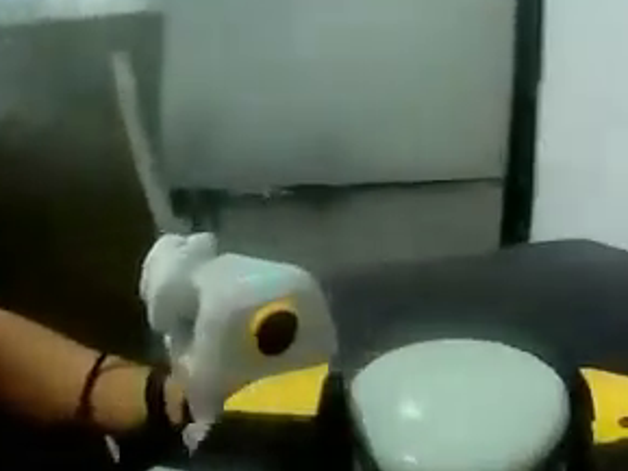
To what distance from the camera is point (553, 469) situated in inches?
3.24

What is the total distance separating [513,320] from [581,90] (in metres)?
0.507

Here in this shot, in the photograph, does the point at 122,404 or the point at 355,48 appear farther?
the point at 355,48

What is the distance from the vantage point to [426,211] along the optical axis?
3.132 feet

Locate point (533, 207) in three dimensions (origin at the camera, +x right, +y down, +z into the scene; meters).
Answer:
(0.478, -0.056, 0.920)

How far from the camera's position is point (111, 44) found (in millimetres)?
796

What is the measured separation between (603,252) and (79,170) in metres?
1.003

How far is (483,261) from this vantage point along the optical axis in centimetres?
66.3

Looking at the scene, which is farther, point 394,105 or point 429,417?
point 394,105

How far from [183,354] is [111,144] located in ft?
2.556

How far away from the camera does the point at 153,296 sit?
0.194m

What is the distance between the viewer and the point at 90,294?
94.6 cm

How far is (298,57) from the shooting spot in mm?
834

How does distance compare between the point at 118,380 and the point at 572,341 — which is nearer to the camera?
the point at 118,380

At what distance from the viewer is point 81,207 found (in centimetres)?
88.7

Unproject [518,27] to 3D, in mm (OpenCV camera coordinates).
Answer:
(422, -450, 835)

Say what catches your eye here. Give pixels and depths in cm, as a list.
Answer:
- cup lid [457, 435]: 8.5 cm

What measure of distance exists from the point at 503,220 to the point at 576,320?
55.8cm
